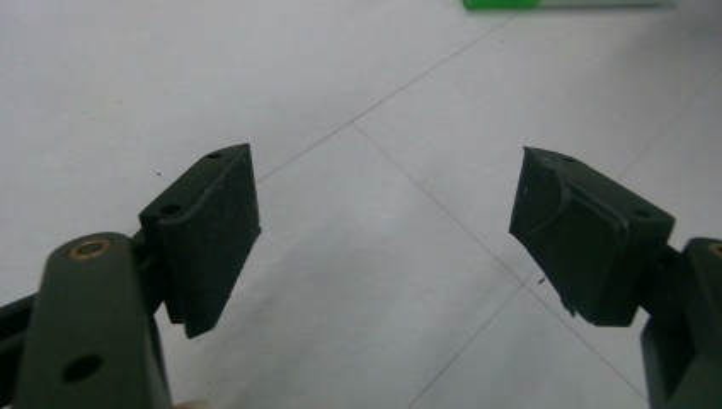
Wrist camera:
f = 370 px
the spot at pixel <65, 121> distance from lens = 0.15 metres.
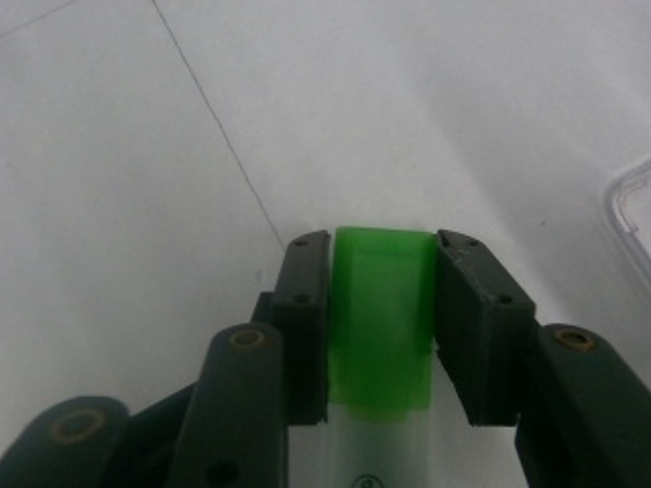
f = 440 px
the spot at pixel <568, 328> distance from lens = 0.07 metres.
